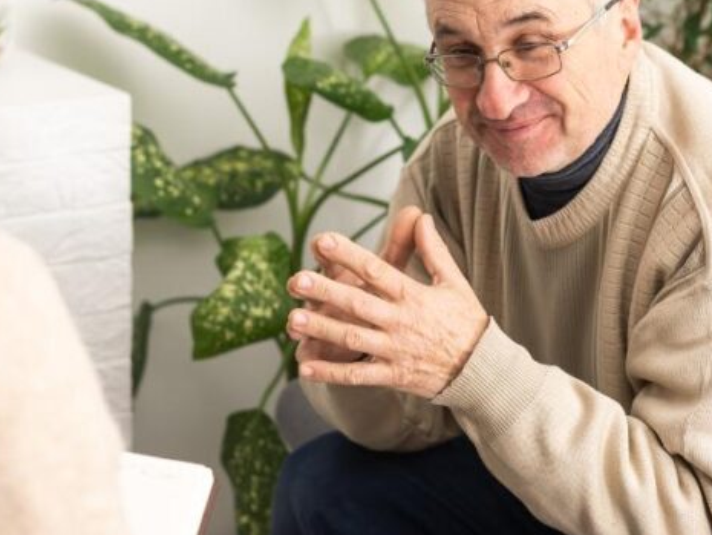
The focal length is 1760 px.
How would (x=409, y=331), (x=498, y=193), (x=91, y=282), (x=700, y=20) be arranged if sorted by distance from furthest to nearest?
(x=700, y=20) > (x=91, y=282) > (x=498, y=193) > (x=409, y=331)

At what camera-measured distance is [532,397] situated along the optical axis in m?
1.63

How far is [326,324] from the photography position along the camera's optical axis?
5.30 ft

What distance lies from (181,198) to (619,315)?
0.83 meters

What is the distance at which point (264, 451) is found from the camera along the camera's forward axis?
2532 mm

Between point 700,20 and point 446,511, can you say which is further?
point 700,20

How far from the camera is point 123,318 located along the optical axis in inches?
94.1

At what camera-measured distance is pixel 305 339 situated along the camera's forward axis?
1.70 meters

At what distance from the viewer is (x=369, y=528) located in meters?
1.91

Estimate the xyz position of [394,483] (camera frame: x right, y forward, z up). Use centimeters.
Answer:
(4, 194, -24)

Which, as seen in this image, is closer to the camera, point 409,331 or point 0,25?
point 409,331

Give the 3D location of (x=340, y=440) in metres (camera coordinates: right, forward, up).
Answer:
(-0.02, 2.03, -0.20)

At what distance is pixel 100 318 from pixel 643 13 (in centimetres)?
110

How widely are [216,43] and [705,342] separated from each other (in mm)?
1215

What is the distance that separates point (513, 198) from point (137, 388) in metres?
0.92

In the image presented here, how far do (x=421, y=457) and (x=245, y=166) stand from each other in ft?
2.43

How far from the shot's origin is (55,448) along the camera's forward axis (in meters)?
0.95

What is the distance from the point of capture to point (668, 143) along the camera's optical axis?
5.77 ft

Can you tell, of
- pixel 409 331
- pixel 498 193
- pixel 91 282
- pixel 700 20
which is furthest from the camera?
pixel 700 20

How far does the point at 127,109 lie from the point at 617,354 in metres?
0.80

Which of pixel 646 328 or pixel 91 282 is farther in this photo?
pixel 91 282

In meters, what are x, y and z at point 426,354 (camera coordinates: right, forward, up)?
(0.07, 1.63, -0.08)

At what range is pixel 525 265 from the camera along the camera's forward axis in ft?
6.24
